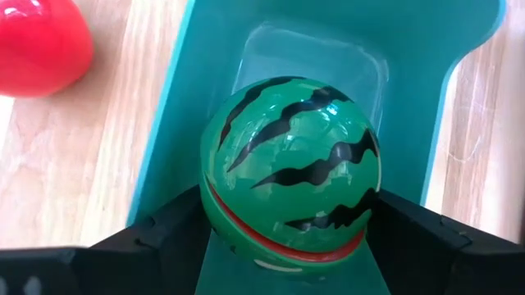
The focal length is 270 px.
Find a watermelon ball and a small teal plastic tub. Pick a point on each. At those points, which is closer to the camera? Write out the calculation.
Watermelon ball: pixel (290, 180), depth ≈ 6.6 cm
Small teal plastic tub: pixel (381, 47), depth ≈ 13.8 cm
Comparison: 6.6 < 13.8
Answer: watermelon ball
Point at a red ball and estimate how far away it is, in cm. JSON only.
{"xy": [46, 43], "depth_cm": 10.3}
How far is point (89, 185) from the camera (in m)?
0.13
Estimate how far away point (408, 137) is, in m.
0.12
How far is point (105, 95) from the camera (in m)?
0.14
